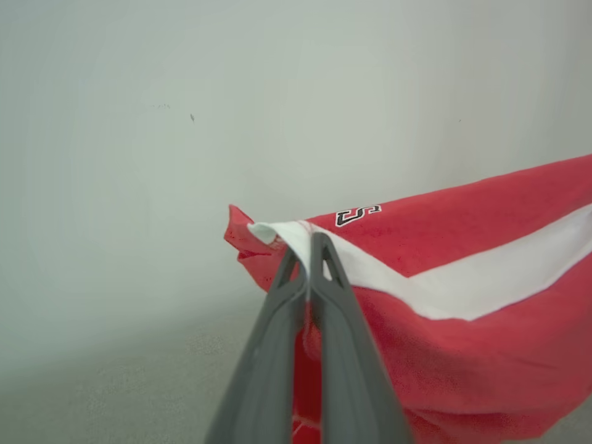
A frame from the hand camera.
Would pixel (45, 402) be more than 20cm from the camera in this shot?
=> yes
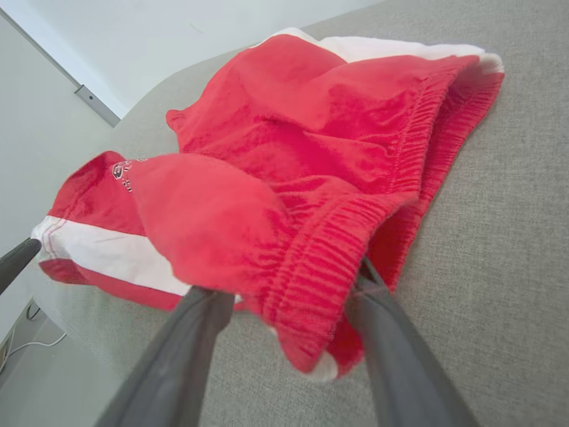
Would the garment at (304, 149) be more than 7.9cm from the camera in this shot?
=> yes
